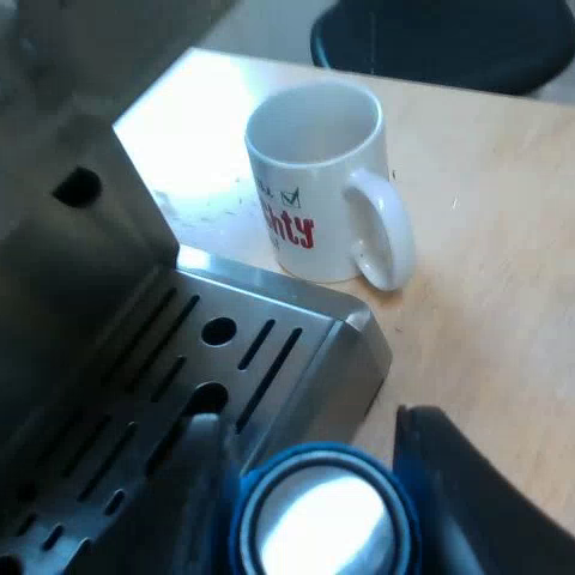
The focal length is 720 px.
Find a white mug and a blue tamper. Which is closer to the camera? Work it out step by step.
White mug: at (318, 180), depth ≈ 39.2 cm
Blue tamper: at (325, 526), depth ≈ 9.5 cm
Comparison: 9.5 < 39.2
Closer: blue tamper
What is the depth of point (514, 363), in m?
0.399
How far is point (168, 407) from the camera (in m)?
0.346
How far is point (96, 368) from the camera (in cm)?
36.8
